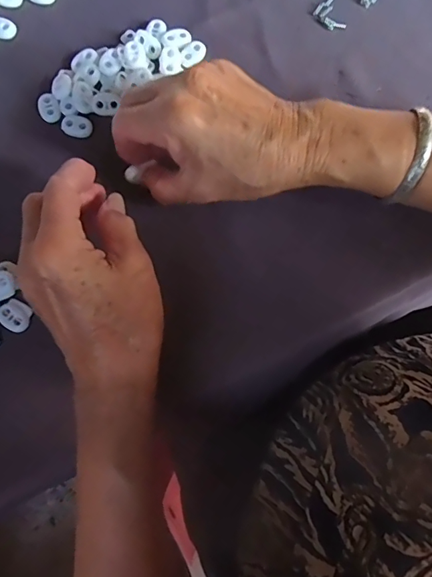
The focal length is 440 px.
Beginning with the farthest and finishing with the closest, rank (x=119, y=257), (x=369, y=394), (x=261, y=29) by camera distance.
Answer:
1. (x=261, y=29)
2. (x=369, y=394)
3. (x=119, y=257)

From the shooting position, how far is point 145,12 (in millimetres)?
348

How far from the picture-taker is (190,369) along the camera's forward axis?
0.294 metres

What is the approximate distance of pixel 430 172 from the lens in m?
0.252

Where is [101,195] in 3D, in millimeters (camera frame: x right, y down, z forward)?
(-75, -61, 286)

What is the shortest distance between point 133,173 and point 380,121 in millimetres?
161

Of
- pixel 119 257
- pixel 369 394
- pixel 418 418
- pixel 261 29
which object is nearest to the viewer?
pixel 119 257

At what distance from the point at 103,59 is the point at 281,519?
0.354 m

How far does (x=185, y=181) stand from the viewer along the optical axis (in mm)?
277

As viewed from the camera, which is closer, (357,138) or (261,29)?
(357,138)

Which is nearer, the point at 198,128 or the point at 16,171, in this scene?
the point at 198,128

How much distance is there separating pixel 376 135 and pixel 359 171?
0.86 inches

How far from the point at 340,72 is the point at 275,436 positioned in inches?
11.02

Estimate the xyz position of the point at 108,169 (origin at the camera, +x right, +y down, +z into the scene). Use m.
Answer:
(-0.078, -0.086, 0.318)

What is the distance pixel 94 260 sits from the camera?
0.227 meters

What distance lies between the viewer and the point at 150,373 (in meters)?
0.230

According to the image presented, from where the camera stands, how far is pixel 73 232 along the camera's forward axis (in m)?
0.228

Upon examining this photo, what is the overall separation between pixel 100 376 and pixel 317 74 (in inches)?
10.70

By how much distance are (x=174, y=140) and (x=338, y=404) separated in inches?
8.11

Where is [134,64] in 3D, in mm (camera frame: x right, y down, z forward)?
(-61, -166, 326)

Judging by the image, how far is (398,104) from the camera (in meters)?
0.326

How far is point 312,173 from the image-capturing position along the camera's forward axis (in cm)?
25.9

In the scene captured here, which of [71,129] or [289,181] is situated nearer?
[289,181]
